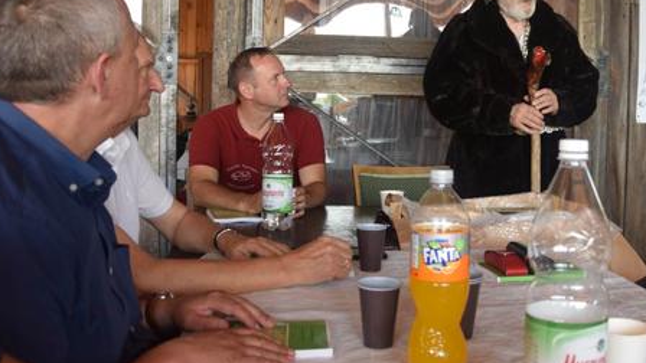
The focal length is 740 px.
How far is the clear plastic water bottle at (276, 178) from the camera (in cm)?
208.6
